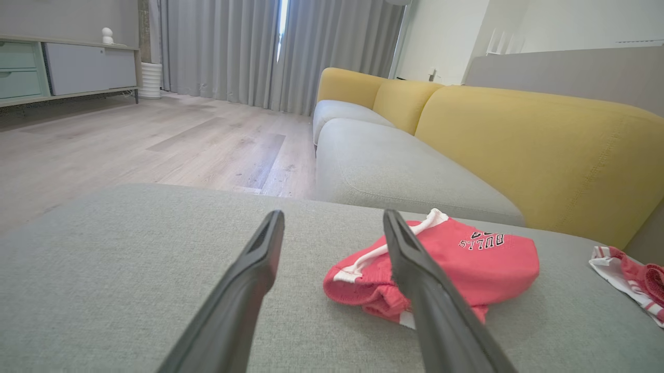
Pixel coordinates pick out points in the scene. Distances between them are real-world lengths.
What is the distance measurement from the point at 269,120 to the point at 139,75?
1.245m

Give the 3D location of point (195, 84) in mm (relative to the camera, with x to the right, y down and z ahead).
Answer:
(-1785, -1483, 3258)

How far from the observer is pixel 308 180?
1.485 metres

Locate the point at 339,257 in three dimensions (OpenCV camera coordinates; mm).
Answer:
(8, 71, 301)

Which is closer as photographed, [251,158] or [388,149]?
[388,149]

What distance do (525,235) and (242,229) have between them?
512 mm

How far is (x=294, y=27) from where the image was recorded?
10.129 feet

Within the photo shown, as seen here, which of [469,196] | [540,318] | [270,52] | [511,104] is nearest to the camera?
[540,318]

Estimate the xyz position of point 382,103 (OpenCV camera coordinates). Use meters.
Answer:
(0.474, -0.897, 2.391)

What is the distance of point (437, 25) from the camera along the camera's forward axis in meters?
2.184

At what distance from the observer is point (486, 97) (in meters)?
1.077

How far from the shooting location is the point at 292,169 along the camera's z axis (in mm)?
1588

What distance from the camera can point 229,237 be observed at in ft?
0.994

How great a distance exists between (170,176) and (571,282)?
1.426m

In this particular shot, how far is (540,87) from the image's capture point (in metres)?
1.128

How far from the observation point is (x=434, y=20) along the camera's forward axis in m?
2.237

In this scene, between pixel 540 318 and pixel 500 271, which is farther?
pixel 540 318

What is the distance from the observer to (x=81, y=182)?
3.343 feet

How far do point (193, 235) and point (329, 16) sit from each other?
359.1 cm

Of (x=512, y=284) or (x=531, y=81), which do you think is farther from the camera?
(x=531, y=81)

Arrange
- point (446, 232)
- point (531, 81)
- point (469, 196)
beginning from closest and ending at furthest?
1. point (446, 232)
2. point (469, 196)
3. point (531, 81)

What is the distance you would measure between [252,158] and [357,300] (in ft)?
5.135

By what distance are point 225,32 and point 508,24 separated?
9.814 ft
